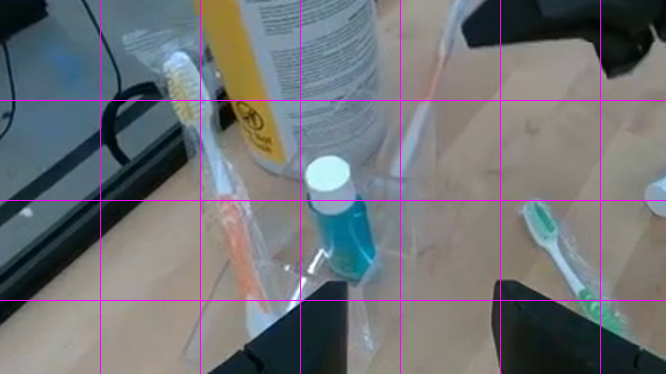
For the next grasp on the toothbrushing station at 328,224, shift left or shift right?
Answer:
left
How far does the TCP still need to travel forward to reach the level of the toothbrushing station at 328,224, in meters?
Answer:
0.169m
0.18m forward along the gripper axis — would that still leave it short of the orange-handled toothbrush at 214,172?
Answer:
no
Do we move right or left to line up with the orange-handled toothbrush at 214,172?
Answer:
left
